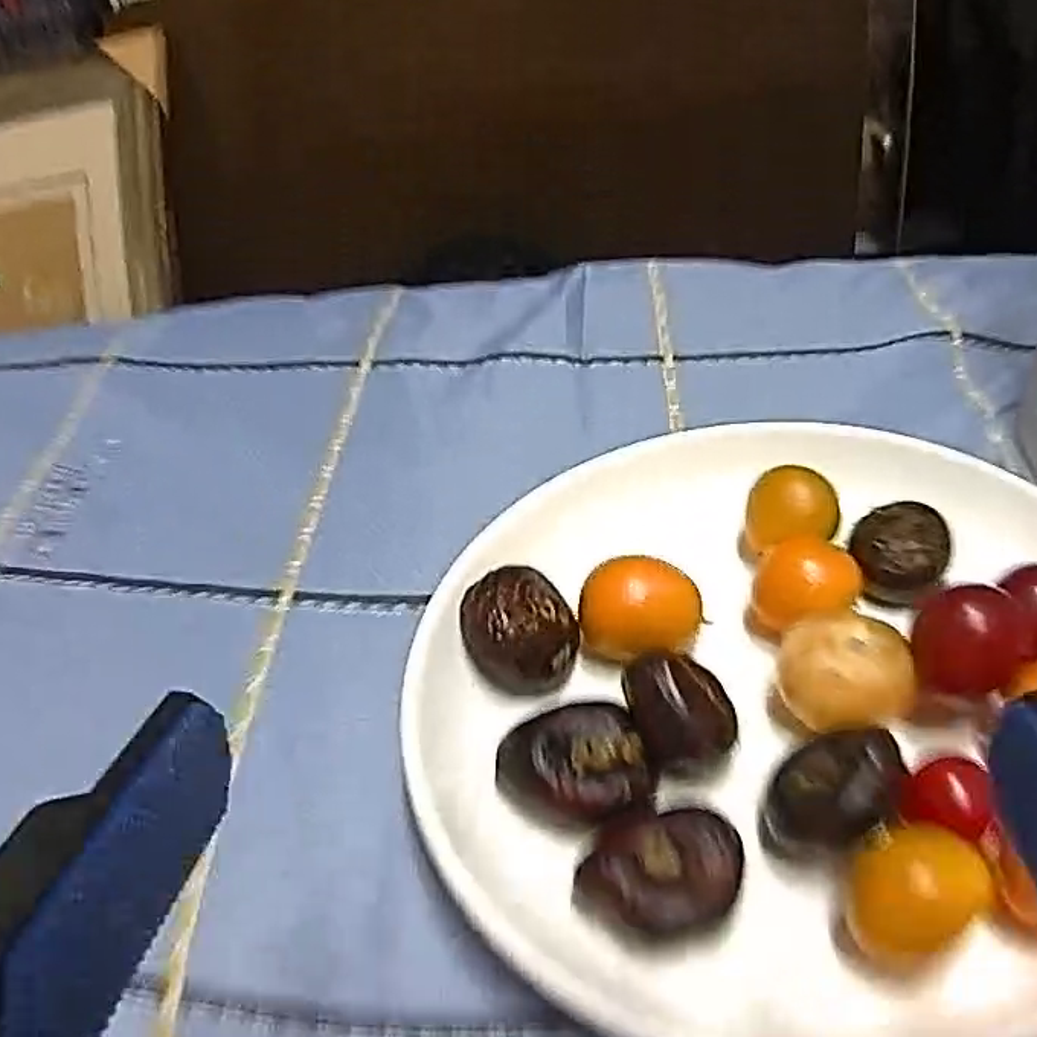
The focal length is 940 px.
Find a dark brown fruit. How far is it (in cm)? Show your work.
Position in the image: (683, 715)
Edge pixels: (654, 652), (706, 764)
Span in pixels = sqrt((706 - 654)^2 + (764 - 652)^2) = 123 px
True span ≈ 3.6 cm
Distance = focal length * true span / span in pixels = 940 * 3.6 / 123 = 27.5 cm
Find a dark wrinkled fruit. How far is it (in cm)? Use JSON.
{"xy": [667, 874], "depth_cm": 22.2}
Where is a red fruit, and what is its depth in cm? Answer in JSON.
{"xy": [972, 633], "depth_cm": 26.6}
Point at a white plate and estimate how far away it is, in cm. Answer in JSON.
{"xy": [760, 1004], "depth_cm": 20.9}
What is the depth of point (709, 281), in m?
0.552
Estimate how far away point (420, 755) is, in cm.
24.5
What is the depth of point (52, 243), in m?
0.961
